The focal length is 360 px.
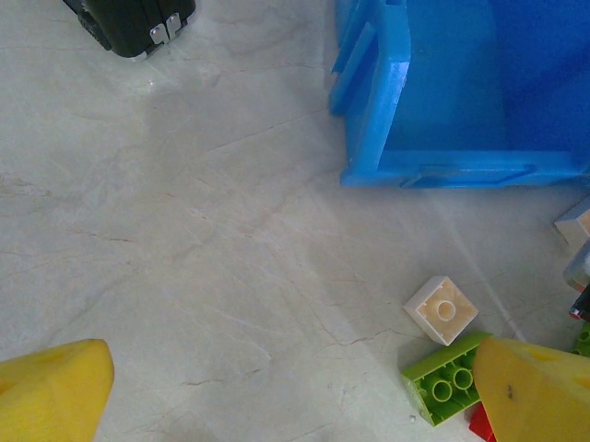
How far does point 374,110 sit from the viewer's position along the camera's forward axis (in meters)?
0.172

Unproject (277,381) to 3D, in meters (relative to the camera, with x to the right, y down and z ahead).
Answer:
(-0.008, 0.104, 0.234)

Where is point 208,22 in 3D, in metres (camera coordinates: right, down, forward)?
(-0.059, -0.146, 0.263)

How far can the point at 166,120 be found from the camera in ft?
0.818

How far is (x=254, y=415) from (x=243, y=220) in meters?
0.126

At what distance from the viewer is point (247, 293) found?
0.788ft

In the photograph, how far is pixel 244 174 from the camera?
0.823ft

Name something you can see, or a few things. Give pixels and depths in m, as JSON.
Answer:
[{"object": "cream brick", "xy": [443, 310], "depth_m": 0.234}]

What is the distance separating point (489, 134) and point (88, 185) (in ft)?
0.958

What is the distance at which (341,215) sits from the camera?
0.255m

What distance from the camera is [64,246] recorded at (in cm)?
23.0

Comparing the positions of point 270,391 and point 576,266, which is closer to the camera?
point 576,266

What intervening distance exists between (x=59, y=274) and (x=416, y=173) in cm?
22.8

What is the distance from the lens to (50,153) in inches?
9.32

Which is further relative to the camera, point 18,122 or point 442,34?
point 442,34

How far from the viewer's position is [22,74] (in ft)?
0.792

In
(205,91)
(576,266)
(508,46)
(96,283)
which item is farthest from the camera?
(508,46)

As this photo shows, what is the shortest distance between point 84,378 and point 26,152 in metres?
0.215
